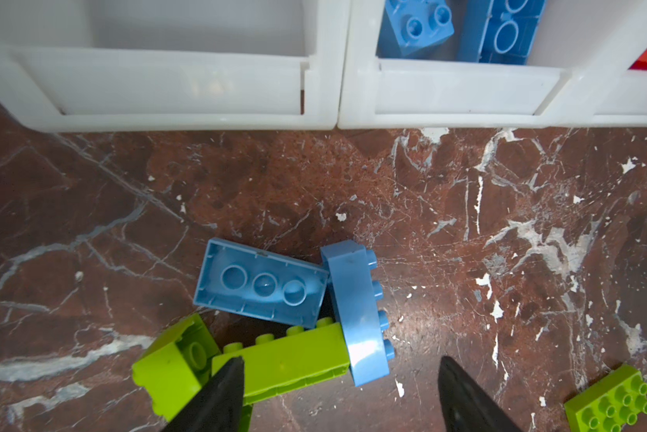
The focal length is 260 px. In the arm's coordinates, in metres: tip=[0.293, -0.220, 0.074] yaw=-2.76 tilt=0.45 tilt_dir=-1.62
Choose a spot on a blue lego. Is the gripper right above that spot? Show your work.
Blue lego: at (503, 14)
Spot straight below the gripper: (321, 325)
Gap right in the picture ≈ 0.091 m
Gap up in the picture ≈ 0.147 m
Picture right, in the arm's axes = (cos(yaw), sin(yaw)) = (cos(-2.76), sin(-2.76)) = (-0.928, -0.372)
Picture up, in the arm's axes = (-sin(yaw), cos(yaw)) = (0.372, -0.928)
Move = gap right × picture right + gap up × picture up = 0.091 × (-0.928, -0.372) + 0.147 × (0.372, -0.928) = (-0.030, -0.170) m
Goal = tip + move = (0.293, -0.220) + (-0.030, -0.170) = (0.263, -0.390) m
Distance to move = √((-0.030)² + (-0.170)²) = 0.173 m
Lined up (within 0.02 m)? 0.173 ≥ 0.02, so no
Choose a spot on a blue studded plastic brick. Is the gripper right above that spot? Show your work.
Blue studded plastic brick: at (260, 284)
Spot straight below the gripper: (321, 325)
Gap right in the picture ≈ -0.031 m
Gap up in the picture ≈ 0.018 m
Picture right, in the arm's axes = (cos(yaw), sin(yaw)) = (cos(-2.76), sin(-2.76)) = (-0.928, -0.372)
Picture up, in the arm's axes = (-sin(yaw), cos(yaw)) = (0.372, -0.928)
Move = gap right × picture right + gap up × picture up = -0.031 × (-0.928, -0.372) + 0.018 × (0.372, -0.928) = (0.035, -0.005) m
Goal = tip + move = (0.293, -0.220) + (0.035, -0.005) = (0.328, -0.225) m
Distance to move = √(0.035² + (-0.005)²) = 0.035 m
Lined up (within 0.02 m)? 0.035 ≥ 0.02, so no
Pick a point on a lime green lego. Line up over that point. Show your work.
Lime green lego: at (607, 406)
Spot straight below the gripper: (321, 325)
Gap right in the picture ≈ 0.213 m
Gap up in the picture ≈ -0.080 m
Picture right, in the arm's axes = (cos(yaw), sin(yaw)) = (cos(-2.76), sin(-2.76)) = (-0.928, -0.372)
Picture up, in the arm's axes = (-sin(yaw), cos(yaw)) = (0.372, -0.928)
Move = gap right × picture right + gap up × picture up = 0.213 × (-0.928, -0.372) + (-0.080) × (0.372, -0.928) = (-0.227, -0.005) m
Goal = tip + move = (0.293, -0.220) + (-0.227, -0.005) = (0.066, -0.225) m
Distance to move = √((-0.227)² + (-0.005)²) = 0.227 m
Lined up to begin with (within 0.02 m)? 0.227 ≥ 0.02, so no
